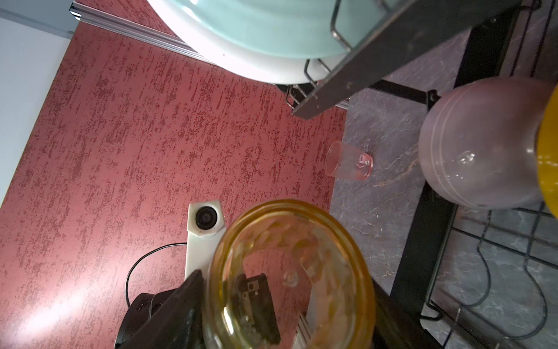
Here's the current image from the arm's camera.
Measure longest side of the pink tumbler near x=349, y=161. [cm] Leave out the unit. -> 11.5
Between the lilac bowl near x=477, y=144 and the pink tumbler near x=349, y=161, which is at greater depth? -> pink tumbler
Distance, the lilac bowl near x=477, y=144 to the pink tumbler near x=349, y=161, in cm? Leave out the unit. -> 29.6
